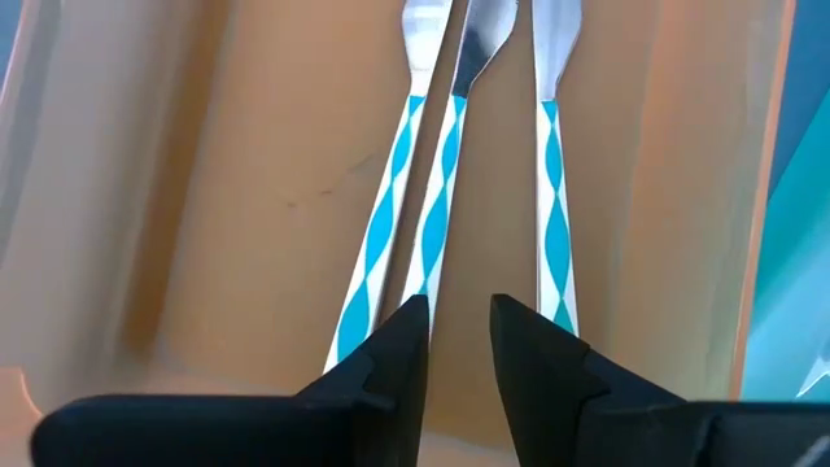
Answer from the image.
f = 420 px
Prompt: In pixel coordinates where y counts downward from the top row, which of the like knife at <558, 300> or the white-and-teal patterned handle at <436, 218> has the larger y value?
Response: the like knife

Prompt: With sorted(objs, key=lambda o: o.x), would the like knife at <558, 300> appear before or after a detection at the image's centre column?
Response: after

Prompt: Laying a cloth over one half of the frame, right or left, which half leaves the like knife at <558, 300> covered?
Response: right

